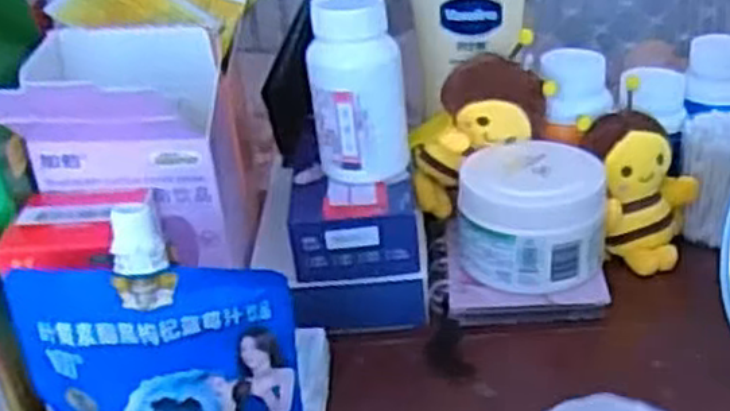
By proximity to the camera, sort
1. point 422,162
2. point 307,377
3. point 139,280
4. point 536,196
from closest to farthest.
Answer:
point 139,280 < point 307,377 < point 536,196 < point 422,162

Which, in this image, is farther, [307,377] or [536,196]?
[536,196]

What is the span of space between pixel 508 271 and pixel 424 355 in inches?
2.71

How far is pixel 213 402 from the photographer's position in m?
0.446

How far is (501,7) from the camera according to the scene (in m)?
0.611

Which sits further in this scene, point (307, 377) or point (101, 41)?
point (101, 41)

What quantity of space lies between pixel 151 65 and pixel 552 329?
0.880 ft

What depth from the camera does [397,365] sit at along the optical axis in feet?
1.790

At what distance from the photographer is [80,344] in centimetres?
43.0

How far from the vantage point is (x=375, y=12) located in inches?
21.62

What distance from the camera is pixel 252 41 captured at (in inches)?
27.50

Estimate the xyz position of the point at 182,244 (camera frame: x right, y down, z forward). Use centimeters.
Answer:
(-9.2, 2.2, 52.2)

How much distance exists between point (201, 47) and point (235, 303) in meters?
0.185

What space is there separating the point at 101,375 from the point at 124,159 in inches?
4.68

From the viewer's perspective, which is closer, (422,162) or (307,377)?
(307,377)

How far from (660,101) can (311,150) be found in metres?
0.227

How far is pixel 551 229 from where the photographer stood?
1.782 feet

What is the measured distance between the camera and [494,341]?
0.550 m

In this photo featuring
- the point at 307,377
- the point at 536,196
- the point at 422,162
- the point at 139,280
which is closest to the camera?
the point at 139,280

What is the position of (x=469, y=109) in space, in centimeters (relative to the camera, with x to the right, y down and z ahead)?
(6.5, -5.8, 58.7)

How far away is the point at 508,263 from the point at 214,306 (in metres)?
0.191

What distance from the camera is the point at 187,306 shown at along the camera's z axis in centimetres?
42.8

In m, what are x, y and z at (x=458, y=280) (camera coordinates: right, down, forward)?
(0.058, 0.046, 0.582)
